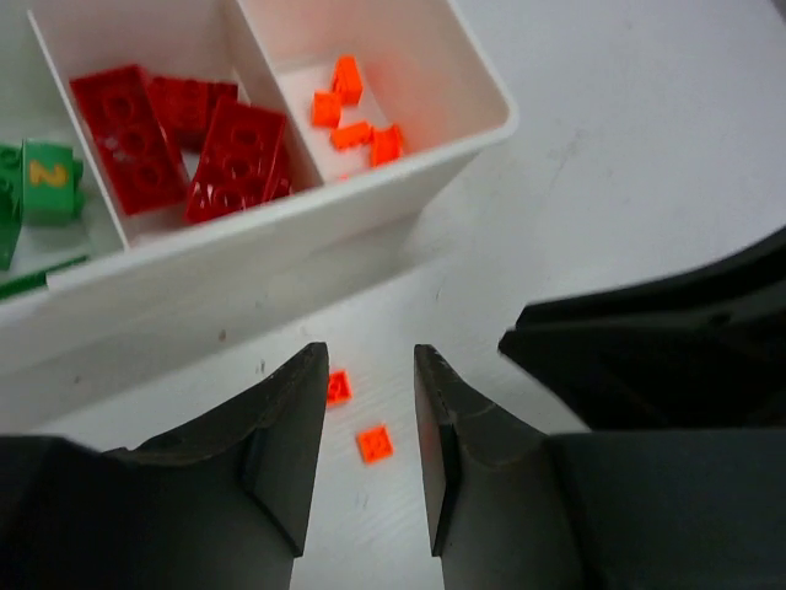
Suppose you stand behind the camera facing the same way. Which shoulder, left or right, is the green lego seen at x=50, y=171 closer to? -> left
After rotating the image a quarter turn to the right, would the small orange plastic brick seen at x=375, y=445 sit below or above the green lego seen at x=50, y=171? -> below
